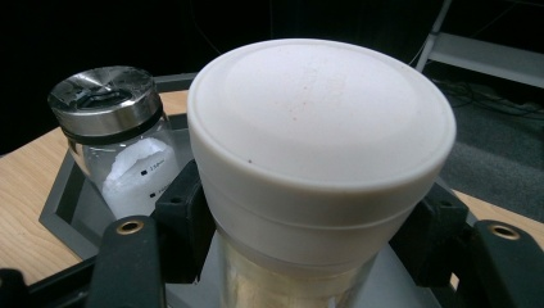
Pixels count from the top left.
In this picture, how far from the camera is the white-capped jar near (321, 146) in centimetres?
=> 5.4
In this picture, how far from the camera is point (87, 118) in centimetres?
=> 14.2
In this picture, how far from the camera is point (102, 188) in centimetres?
=> 17.5
In this picture, how far from the camera is point (471, 127) in centimetres?
=> 147.3
In this picture, how far from the camera is point (123, 75) in centimetres?
=> 16.8
In this picture, how far from the camera is point (477, 35) in centimetres?
=> 144.2
Based on this photo, what's the distance between point (477, 35) and the white-capped jar near (321, 146) in centimetres?
=> 185.5
How far away from the viewer does point (178, 277) sit in centimetres?
=> 7.4
